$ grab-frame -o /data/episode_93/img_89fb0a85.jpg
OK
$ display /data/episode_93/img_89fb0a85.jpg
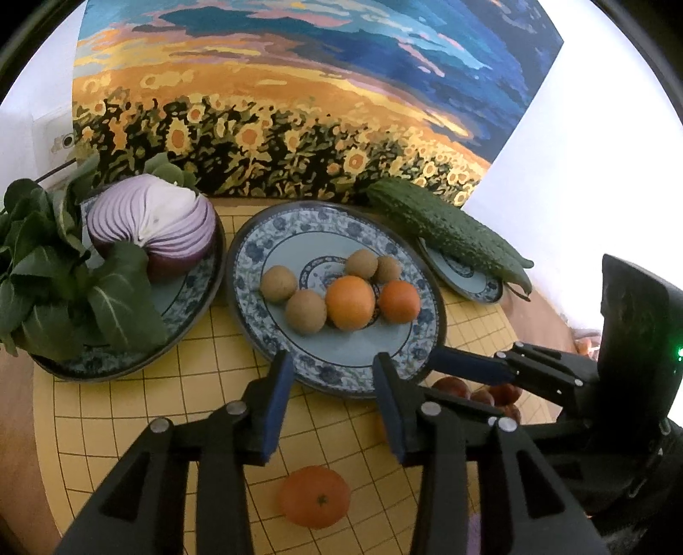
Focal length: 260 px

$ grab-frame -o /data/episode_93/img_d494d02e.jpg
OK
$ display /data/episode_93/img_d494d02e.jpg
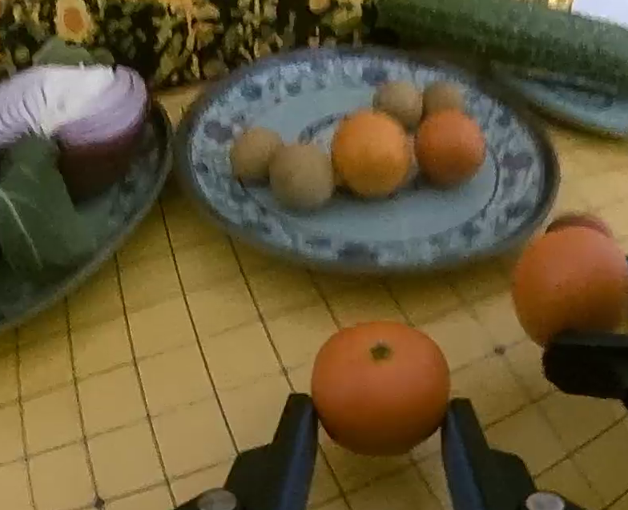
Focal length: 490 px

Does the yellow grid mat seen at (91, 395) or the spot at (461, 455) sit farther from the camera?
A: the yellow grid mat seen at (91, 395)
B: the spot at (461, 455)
A
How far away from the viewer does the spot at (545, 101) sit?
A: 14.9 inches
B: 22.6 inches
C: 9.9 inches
C
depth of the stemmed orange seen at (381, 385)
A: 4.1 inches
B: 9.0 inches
A
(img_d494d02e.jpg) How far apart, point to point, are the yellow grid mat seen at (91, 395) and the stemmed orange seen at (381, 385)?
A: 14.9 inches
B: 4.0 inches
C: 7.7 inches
B
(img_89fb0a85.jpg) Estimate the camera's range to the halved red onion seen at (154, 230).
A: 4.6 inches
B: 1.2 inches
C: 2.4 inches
A
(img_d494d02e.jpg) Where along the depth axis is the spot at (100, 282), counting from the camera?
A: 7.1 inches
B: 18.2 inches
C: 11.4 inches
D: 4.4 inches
A
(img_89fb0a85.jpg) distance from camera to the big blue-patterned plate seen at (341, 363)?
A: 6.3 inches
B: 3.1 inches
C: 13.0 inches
A
